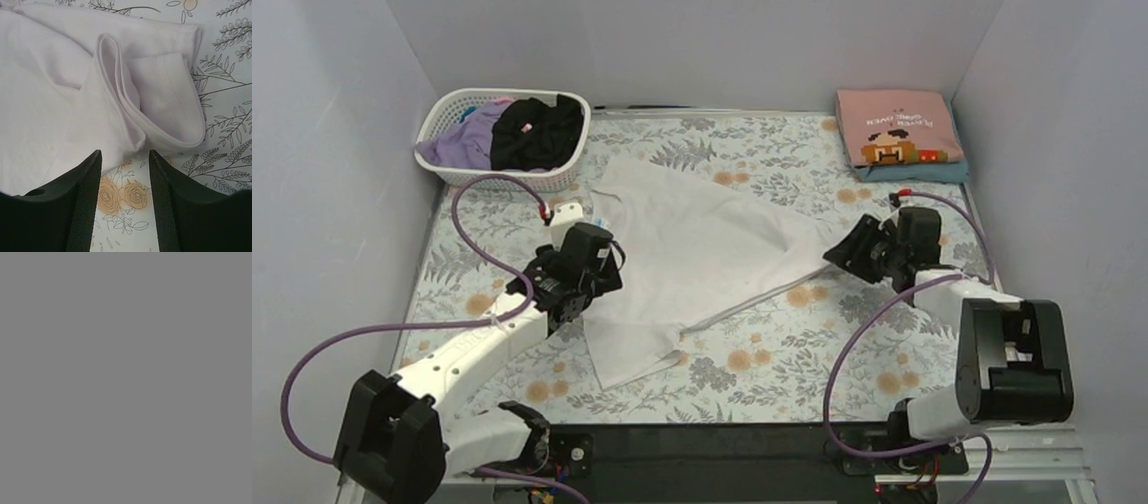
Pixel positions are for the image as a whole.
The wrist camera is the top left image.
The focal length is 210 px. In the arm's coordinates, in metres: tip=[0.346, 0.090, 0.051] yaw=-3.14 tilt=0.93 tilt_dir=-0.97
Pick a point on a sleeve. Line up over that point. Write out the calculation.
Sleeve: pixel (163, 100)
Where the gripper would land: (153, 145)
Error right in the picture ≈ 0.015 m
Error up in the picture ≈ 0.039 m
Picture right, in the arm's axes = (cos(yaw), sin(yaw)) = (cos(-3.14), sin(-3.14)) = (-1.000, -0.002)
Picture up, in the arm's axes = (-sin(yaw), cos(yaw)) = (0.002, -1.000)
Move = error right * picture right + error up * picture up = 0.015 * (-1.000, -0.002) + 0.039 * (0.002, -1.000) = (-0.015, -0.039) m
Goal = tip + move = (0.346, 0.090) + (-0.015, -0.039) = (0.331, 0.051) m
Distance to move = sqrt((-0.015)^2 + (-0.039)^2) = 0.042 m
Already lined up (within 0.02 m)? 0.042 >= 0.02, so no
